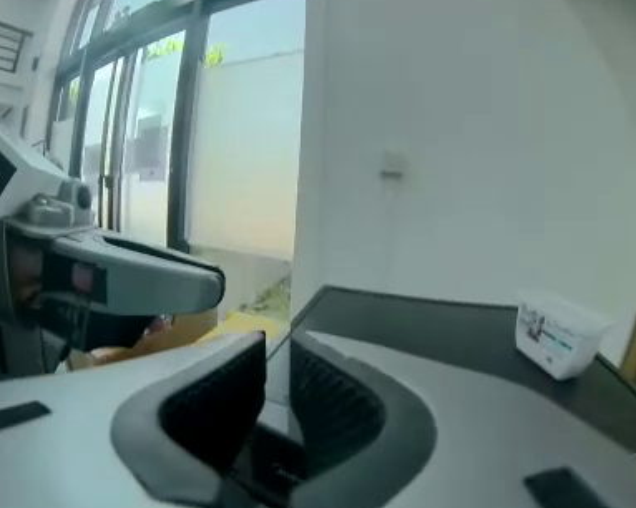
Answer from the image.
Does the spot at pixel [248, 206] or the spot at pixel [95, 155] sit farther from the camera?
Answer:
spot at pixel [95, 155]
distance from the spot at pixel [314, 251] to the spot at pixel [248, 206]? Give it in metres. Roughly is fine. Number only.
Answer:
0.6
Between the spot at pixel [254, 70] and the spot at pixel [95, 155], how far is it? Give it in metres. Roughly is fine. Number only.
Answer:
1.7
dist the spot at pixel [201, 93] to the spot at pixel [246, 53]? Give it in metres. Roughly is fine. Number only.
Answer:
0.4
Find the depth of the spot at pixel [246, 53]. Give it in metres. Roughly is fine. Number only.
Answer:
1.2
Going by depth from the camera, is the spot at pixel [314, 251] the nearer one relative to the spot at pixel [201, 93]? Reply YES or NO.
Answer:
YES
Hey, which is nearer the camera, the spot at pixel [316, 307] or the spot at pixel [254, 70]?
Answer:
spot at pixel [316, 307]
